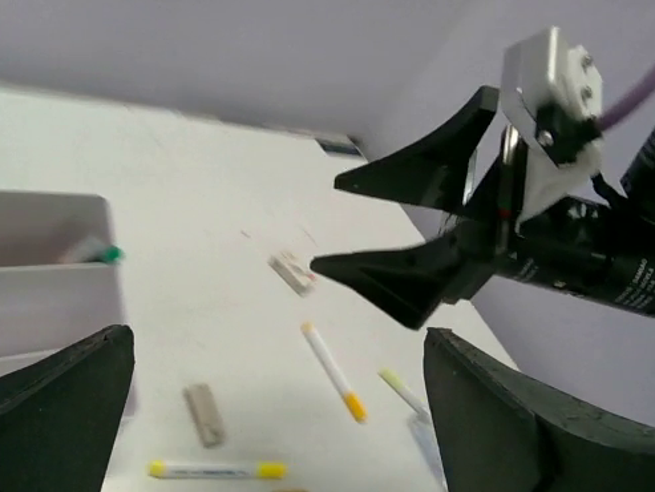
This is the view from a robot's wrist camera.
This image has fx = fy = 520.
Input: Give the depth of the surface at (371, 245) relative to the camera. (in cm)
Output: Roughly 81 cm.
Input: If I'm looking through this camera, how far away is the surface at (371, 371) in cm?
Output: The depth is 62 cm.
Input: Could you work out the distance between the surface at (299, 130) and the surface at (508, 462) in cm?
Output: About 90 cm apart.
Input: Camera distance of the surface at (508, 462) in cm?
Output: It's 9 cm away.
Input: Could you estimate how far the surface at (529, 427) is from the camera in cm?
Output: I'd estimate 8 cm.
Input: The surface at (299, 130) — depth in cm?
Output: The depth is 96 cm.
Input: Distance between the surface at (371, 371) and the surface at (561, 236) please
(in cm)
Output: Looks like 37 cm.
